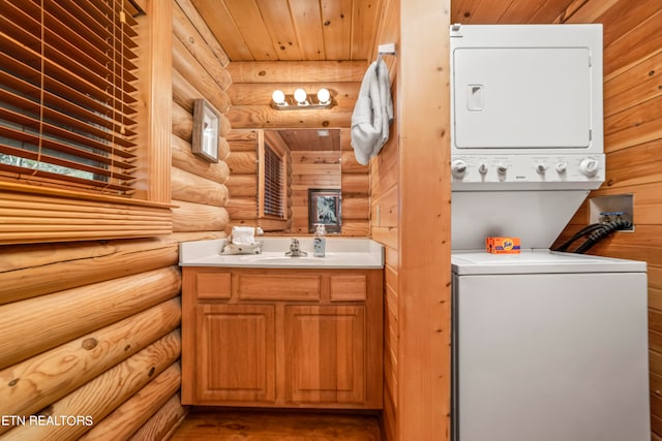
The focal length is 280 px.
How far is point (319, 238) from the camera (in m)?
2.07
